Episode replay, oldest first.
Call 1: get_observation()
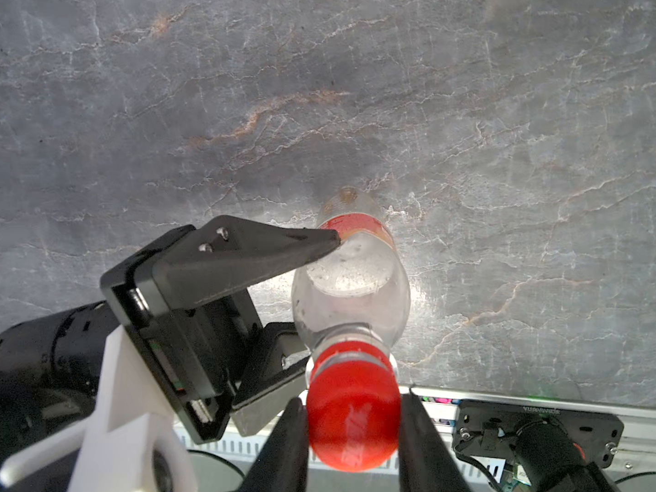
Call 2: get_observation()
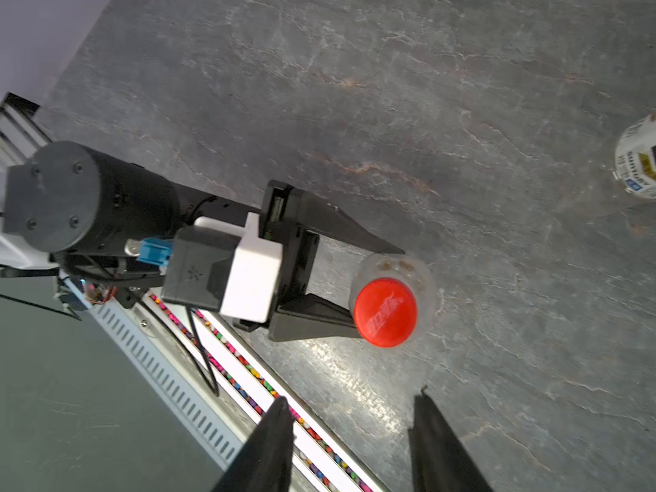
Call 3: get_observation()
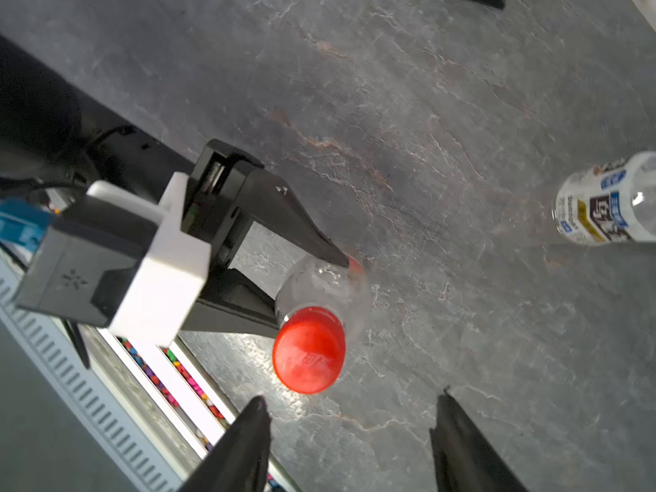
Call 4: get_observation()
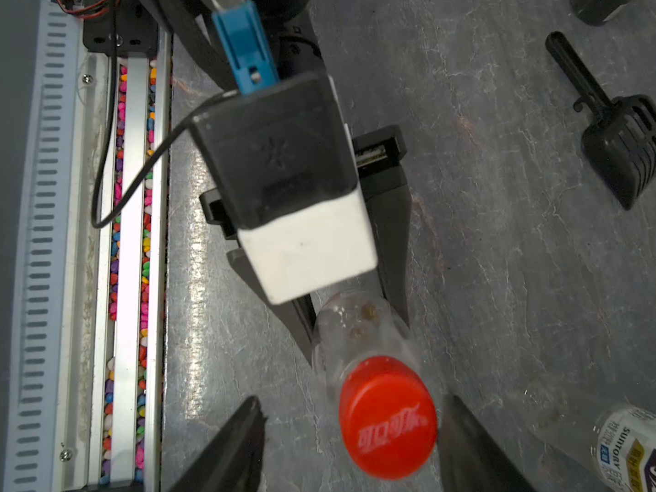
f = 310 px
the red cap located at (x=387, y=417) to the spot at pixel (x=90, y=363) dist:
347 mm.
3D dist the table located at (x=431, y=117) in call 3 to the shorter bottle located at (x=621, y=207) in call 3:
225 mm.
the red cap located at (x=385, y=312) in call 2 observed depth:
138 mm.
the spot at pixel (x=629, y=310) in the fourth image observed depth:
353 mm.
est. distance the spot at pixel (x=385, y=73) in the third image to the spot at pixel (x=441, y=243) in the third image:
208 mm.
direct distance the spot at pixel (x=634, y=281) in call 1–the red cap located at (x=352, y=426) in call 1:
394 mm.
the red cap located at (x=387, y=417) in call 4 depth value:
87 mm.
